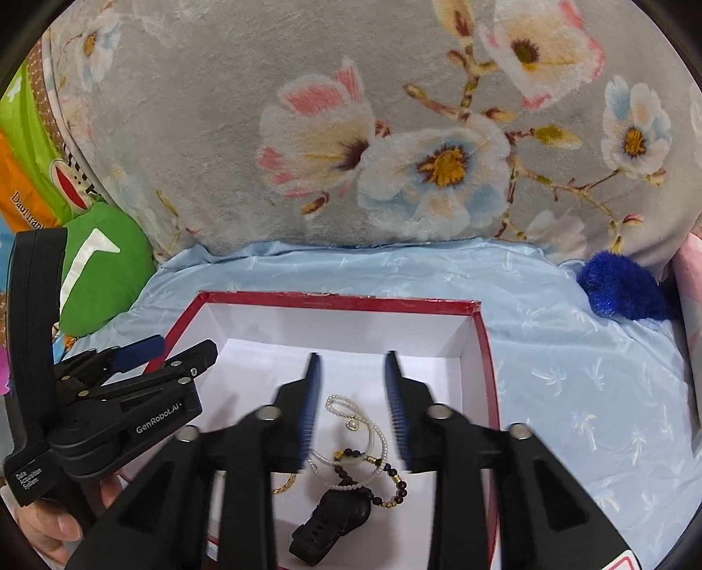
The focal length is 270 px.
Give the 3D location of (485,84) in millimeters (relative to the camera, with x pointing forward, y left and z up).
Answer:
(207, -147, 233)

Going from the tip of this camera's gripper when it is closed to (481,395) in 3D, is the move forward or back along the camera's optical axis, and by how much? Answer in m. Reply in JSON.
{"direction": "forward", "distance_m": 0.066}

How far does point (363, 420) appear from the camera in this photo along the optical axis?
255 millimetres

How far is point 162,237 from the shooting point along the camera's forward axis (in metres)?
0.483

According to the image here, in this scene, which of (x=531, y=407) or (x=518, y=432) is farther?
(x=531, y=407)

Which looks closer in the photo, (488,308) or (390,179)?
(488,308)

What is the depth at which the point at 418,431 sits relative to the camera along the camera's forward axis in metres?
0.074

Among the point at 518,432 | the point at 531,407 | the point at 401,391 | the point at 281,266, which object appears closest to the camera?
the point at 518,432

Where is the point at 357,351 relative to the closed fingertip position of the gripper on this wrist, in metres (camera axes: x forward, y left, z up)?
(0.188, -0.004, -0.031)

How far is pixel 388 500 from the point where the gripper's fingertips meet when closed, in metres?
0.156

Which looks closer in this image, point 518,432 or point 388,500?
point 518,432

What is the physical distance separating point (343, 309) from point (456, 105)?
0.870 ft

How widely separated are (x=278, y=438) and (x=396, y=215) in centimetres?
36.6

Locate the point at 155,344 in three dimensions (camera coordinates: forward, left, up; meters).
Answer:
(0.180, 0.164, -0.041)

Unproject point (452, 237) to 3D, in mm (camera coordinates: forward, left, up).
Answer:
(405, -157, 90)

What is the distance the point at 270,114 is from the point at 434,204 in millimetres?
256

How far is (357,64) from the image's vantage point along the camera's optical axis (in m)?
0.217

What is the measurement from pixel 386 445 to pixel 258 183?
0.386 metres

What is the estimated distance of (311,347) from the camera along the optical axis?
33.0 centimetres

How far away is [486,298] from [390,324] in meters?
0.146

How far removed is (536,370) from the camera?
26.2 cm

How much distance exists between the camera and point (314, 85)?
9.56 inches

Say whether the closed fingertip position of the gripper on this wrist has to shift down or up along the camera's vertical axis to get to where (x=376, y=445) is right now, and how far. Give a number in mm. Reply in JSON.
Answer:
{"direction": "down", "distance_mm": 109}

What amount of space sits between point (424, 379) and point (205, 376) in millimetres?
274

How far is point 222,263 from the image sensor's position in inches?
19.31

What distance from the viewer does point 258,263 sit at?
0.479 m

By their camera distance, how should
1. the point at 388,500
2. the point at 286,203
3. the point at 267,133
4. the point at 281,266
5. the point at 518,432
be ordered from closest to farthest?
the point at 518,432 < the point at 388,500 < the point at 267,133 < the point at 286,203 < the point at 281,266
